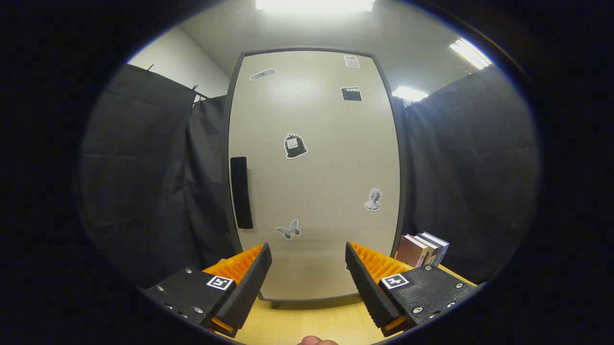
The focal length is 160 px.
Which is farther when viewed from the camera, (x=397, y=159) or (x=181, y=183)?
(x=181, y=183)

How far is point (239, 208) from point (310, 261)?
0.665 ft

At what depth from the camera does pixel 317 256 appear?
30.6cm

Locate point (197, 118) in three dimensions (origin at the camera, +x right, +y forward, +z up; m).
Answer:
(-0.987, 0.989, 0.595)

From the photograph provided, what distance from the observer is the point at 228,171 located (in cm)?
28.9

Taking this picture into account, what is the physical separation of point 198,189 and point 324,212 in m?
1.066

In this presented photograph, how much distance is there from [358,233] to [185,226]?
3.934 feet

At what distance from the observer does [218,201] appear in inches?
37.56

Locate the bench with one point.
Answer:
(307, 323)

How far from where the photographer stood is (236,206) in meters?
0.286

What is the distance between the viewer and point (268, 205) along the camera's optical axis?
0.295 m

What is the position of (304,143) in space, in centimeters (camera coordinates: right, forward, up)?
(-1.4, 29.6, 7.8)

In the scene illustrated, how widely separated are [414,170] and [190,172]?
159.1cm

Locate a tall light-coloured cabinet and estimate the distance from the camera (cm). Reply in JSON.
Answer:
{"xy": [314, 178], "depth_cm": 29.9}

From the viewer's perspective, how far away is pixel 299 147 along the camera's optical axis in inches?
11.62

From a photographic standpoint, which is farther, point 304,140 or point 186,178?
point 186,178

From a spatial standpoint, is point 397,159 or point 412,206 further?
point 412,206

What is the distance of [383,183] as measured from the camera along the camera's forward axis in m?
0.311

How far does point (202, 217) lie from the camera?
920mm
